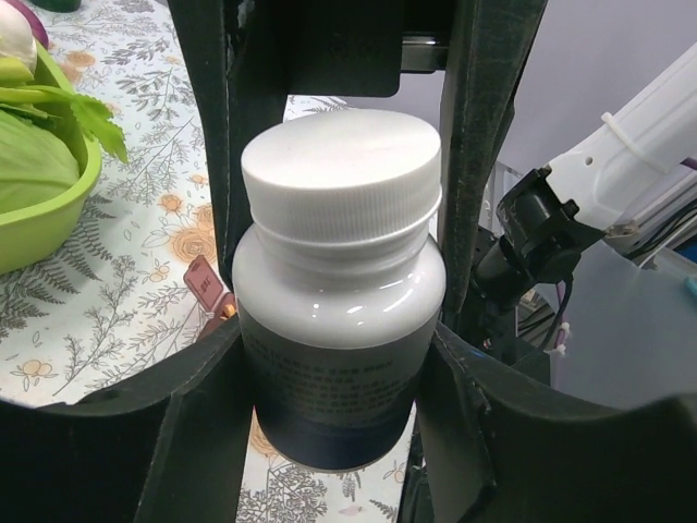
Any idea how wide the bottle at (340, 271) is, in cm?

4.6 centimeters

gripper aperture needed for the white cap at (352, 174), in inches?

1.4 inches

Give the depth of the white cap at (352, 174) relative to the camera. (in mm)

72 millimeters

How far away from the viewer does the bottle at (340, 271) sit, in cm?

7.9 centimeters

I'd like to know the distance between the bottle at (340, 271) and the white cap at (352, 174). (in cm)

1.8 centimeters

